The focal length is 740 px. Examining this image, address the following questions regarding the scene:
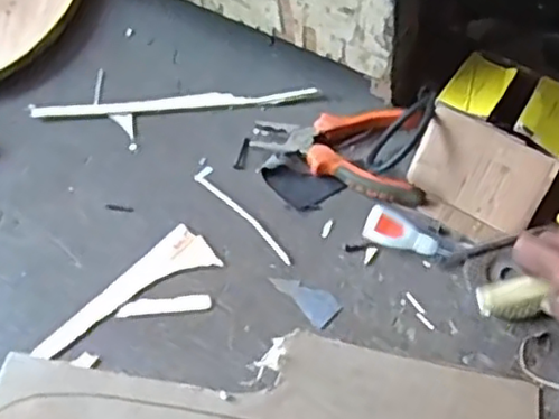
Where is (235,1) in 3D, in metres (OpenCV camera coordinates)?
(-0.039, -0.187, 0.656)

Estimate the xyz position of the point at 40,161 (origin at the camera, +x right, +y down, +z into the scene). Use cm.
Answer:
(-21.1, -4.4, 67.7)

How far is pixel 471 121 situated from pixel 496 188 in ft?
0.202

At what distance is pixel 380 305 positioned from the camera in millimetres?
597

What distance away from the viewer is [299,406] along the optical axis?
1.665 feet

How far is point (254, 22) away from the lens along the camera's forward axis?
66.7 cm

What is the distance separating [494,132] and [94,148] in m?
0.356

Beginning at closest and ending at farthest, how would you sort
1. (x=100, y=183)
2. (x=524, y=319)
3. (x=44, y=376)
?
(x=44, y=376) < (x=524, y=319) < (x=100, y=183)

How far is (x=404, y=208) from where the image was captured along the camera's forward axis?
2.071 feet

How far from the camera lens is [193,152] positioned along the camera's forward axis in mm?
671

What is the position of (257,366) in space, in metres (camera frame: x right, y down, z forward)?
(-0.014, 0.106, 0.512)

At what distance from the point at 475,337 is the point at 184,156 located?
297mm

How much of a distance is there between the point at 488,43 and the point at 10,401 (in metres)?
0.510

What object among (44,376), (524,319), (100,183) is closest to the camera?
(44,376)

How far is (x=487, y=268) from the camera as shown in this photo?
0.601 m

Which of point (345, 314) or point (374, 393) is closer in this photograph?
point (374, 393)

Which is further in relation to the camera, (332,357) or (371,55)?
(371,55)

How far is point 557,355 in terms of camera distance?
0.567 metres

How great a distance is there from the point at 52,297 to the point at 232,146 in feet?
0.642

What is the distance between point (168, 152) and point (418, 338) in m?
0.275

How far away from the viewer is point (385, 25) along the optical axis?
56.9 centimetres

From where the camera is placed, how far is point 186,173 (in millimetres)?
662

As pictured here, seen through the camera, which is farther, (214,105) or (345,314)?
(214,105)
